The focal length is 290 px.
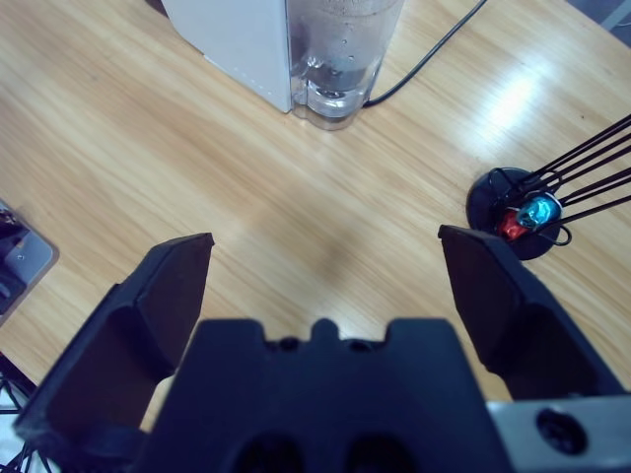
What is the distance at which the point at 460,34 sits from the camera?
387 millimetres

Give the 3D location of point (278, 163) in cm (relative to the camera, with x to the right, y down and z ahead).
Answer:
(-5.2, -10.0, 33.5)

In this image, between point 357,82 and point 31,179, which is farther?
point 31,179

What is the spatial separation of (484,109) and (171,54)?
1.287 feet

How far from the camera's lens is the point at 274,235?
12.54 inches

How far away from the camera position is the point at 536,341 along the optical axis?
7.6 centimetres

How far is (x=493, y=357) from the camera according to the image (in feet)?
0.29

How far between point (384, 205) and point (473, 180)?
0.12m

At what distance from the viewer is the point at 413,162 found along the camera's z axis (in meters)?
0.35

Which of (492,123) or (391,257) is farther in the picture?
(492,123)

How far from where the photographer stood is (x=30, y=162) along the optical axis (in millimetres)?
312

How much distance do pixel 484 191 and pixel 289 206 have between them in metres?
0.23

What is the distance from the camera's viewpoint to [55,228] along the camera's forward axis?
30.2cm

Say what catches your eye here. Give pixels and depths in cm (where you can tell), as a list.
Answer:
- table (197, 148): 33.0 cm
- water tank (340, 49)
- black capsule stand (482, 205): 33.5 cm

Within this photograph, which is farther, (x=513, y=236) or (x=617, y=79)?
(x=617, y=79)

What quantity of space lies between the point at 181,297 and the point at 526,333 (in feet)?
0.34

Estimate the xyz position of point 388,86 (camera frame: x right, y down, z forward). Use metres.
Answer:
(0.081, -0.204, 0.364)

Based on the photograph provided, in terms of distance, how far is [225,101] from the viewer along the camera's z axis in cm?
34.4
